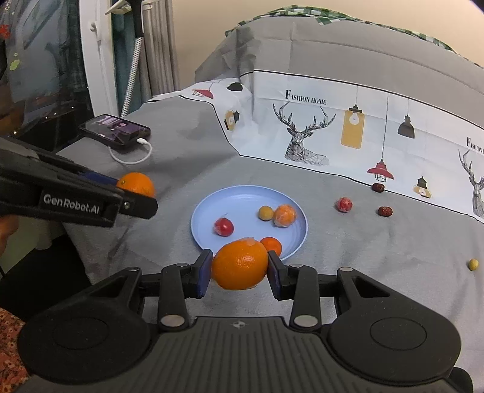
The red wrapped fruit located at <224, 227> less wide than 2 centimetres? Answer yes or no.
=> No
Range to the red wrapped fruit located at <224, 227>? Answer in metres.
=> 0.369 metres
